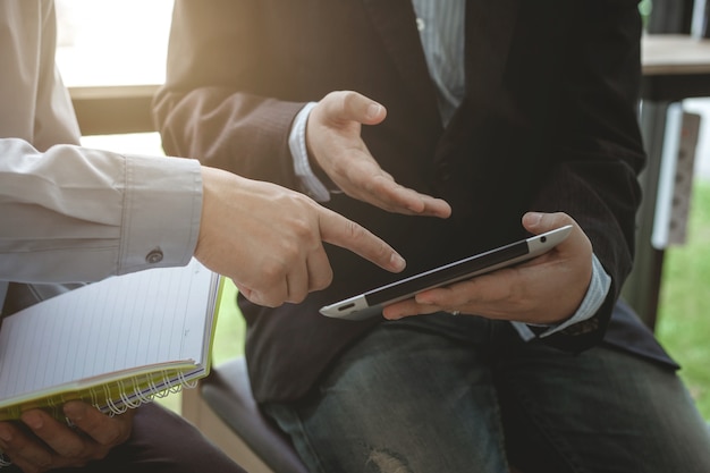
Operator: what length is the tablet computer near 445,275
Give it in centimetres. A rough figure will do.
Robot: ~22 cm
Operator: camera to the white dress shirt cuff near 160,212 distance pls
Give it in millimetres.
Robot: ~969 mm
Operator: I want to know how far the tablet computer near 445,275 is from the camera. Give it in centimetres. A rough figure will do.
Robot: ~98 cm
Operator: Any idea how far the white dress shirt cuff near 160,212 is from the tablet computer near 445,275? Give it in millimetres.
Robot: ~250 mm
